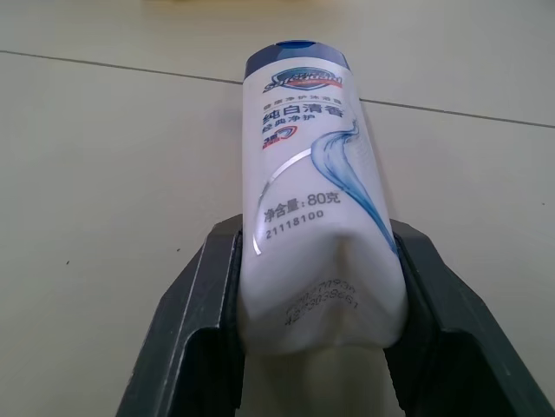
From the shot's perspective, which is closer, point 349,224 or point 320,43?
point 349,224

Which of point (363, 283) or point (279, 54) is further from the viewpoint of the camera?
point (279, 54)

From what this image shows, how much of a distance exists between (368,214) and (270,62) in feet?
0.247

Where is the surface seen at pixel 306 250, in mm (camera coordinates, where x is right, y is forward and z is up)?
(6, 63, -8)

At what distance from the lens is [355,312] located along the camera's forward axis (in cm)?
6.7

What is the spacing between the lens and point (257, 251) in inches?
2.60

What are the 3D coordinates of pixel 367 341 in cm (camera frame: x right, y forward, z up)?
(1.9, 6.9, -2.7)

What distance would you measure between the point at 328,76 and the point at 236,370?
9.1cm

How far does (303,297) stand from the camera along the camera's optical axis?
6.5 centimetres

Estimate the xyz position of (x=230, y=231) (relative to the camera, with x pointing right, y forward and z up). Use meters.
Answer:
(-0.010, 0.080, -0.005)

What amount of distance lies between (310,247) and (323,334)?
20mm

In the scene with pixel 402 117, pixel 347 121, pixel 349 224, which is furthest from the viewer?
pixel 402 117

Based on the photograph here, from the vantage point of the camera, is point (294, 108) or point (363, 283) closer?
point (363, 283)

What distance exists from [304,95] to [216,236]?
2.01 inches

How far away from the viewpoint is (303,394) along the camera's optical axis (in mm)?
80

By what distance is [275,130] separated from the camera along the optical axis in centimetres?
9.2

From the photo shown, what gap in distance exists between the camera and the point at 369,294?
0.065 meters

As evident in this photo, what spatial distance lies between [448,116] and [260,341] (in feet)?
0.487

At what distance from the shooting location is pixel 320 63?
0.115m

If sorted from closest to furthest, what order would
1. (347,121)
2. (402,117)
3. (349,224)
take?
1. (349,224)
2. (347,121)
3. (402,117)

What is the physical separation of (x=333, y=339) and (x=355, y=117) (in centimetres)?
6.4

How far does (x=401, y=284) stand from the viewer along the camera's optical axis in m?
0.066

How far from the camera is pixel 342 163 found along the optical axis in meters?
0.077
